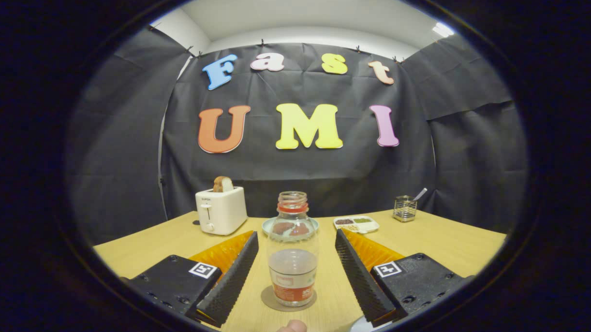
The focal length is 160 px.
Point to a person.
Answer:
(289, 330)

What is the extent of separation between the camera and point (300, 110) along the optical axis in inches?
31.69

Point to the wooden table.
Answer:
(446, 242)

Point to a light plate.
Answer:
[266, 230]

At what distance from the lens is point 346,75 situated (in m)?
0.858

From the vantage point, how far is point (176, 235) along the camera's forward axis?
1.130 feet

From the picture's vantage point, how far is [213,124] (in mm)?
772

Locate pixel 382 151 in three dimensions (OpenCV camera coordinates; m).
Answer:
(0.486, -0.100, 0.788)

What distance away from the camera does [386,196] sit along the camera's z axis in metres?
0.765

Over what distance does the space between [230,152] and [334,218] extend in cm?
60.7

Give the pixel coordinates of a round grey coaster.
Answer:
(269, 299)

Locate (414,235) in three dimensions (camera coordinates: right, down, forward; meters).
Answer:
(0.362, 0.237, 0.335)

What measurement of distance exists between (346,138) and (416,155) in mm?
510

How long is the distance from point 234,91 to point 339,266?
1.046m

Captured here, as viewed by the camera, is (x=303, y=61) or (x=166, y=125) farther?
(x=303, y=61)

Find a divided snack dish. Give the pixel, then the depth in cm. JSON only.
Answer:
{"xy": [356, 223], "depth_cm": 50.4}

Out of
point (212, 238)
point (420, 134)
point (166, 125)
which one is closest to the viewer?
point (212, 238)

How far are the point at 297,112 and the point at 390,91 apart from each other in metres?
0.713

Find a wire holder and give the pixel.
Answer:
(405,208)

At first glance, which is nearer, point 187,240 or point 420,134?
point 187,240

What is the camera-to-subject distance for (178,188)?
72.3cm

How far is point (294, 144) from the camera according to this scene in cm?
77.2

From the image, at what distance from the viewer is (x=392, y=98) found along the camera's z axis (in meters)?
0.836
